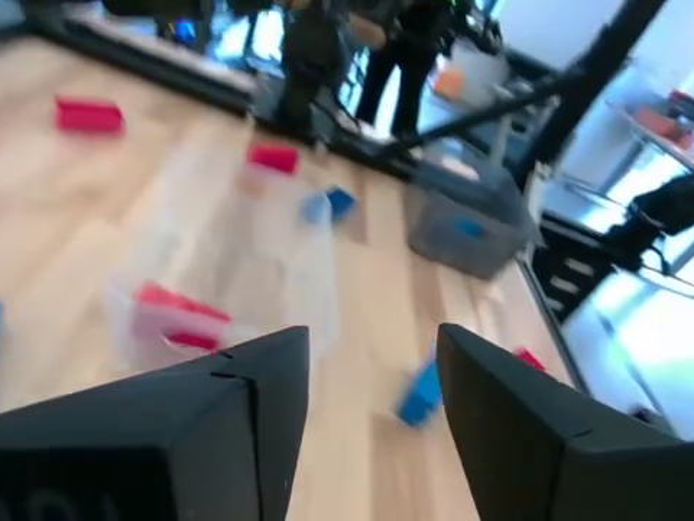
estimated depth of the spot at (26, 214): 0.373 meters
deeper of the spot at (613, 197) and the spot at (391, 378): The spot at (613, 197)
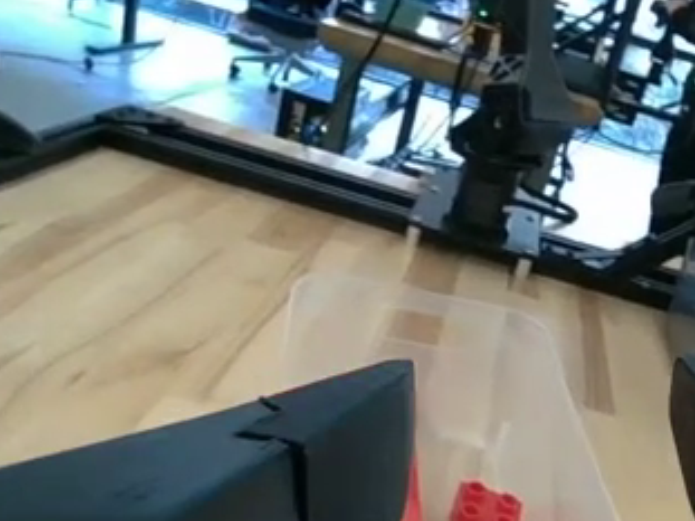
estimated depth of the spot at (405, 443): 0.096 meters
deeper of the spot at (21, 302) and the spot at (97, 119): The spot at (97, 119)
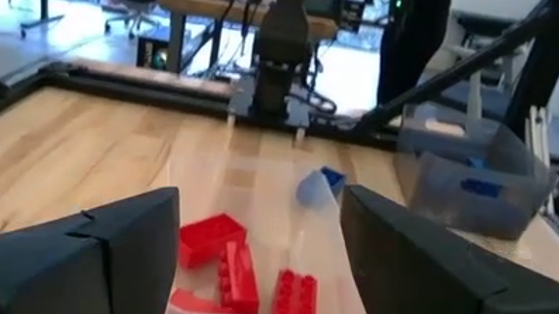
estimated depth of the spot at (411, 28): 2.099 meters
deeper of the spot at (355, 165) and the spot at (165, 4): The spot at (165, 4)
